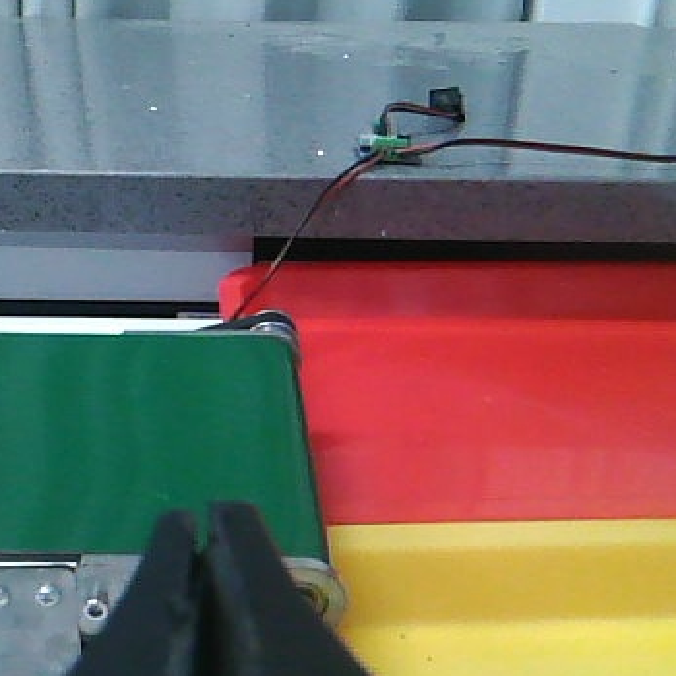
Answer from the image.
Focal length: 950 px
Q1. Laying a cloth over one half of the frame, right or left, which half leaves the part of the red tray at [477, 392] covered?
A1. Right

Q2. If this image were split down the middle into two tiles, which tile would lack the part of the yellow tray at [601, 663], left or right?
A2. Left

